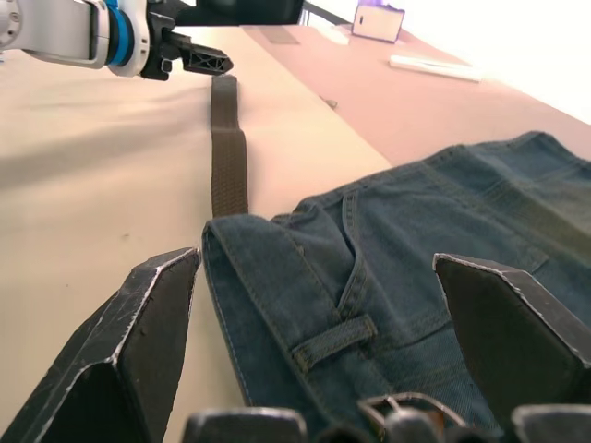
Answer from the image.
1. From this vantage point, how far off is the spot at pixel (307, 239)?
Around 10.6in.
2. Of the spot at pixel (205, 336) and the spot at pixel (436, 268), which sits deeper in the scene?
The spot at pixel (205, 336).
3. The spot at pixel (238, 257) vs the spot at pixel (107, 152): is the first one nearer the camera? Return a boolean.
True
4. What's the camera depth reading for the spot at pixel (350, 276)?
Around 9.6in.
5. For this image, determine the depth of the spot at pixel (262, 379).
Around 7.7in.
